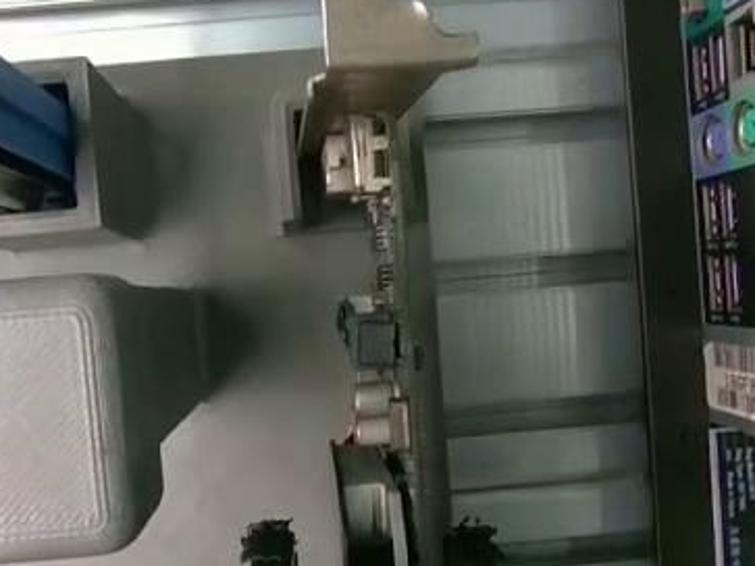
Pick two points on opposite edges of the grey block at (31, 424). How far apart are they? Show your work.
True span ≈ 2.8 cm
Edge pixels: (19, 278), (43, 558)
Span in pixels = √((43 − 19)² + (558 − 278)²) = 281 px
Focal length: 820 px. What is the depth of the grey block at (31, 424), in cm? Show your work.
Depth = focal length × true span / span in pixels = 820 × 2.8 / 281 = 8.2 cm
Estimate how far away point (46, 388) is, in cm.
8.0
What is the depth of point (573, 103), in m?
0.224
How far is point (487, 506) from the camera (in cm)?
23.0
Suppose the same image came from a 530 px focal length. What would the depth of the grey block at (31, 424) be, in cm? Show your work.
Depth = focal length × true span / span in pixels = 530 × 2.8 / 281 = 5.3 cm
